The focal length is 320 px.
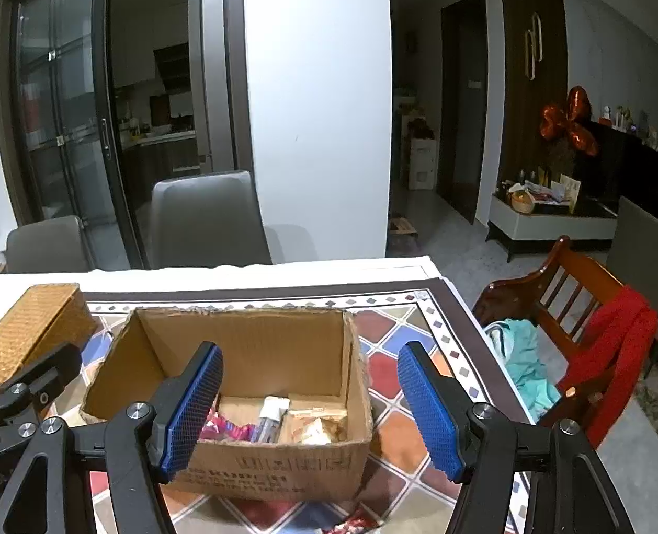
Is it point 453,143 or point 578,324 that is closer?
point 578,324

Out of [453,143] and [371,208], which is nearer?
[371,208]

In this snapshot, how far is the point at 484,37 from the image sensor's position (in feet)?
6.486

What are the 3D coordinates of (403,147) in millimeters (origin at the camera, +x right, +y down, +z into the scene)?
(853, -1344, 3401)

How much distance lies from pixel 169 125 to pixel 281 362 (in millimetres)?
3723

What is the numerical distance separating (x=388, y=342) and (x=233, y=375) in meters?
0.240

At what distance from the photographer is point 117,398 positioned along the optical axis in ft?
0.796

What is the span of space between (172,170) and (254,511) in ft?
11.615

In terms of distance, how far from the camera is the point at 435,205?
3.115 m

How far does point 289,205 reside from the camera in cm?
141.2

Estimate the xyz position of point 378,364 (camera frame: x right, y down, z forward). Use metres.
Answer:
(0.071, 0.139, 0.443)

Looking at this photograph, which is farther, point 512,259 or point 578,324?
point 512,259

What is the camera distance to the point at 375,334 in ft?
1.636

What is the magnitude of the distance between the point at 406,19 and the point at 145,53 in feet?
10.099

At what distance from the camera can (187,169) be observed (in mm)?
3131

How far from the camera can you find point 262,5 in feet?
3.111

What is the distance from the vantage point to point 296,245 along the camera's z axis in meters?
1.520
